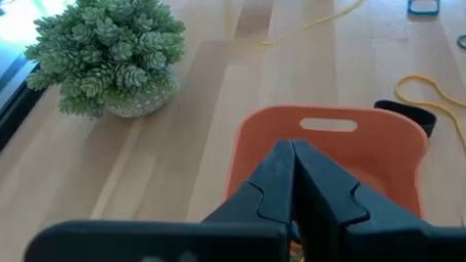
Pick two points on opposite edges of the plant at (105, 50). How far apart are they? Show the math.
Real size ≈ 13.7 cm
Edge pixels: (34, 44), (181, 57)
Size in pixels = √((181 − 34)² + (57 − 44)²) = 148 px
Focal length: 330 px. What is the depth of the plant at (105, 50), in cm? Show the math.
Distance from the camera = focal length × real size / size in pixels = 330 × 13.7 / 148 = 30.5 cm
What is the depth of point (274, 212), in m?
0.06
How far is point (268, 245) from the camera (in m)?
0.04
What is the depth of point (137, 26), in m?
0.32
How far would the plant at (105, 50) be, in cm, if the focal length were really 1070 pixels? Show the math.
Distance from the camera = focal length × real size / size in pixels = 1070 × 13.7 / 148 = 99.0 cm
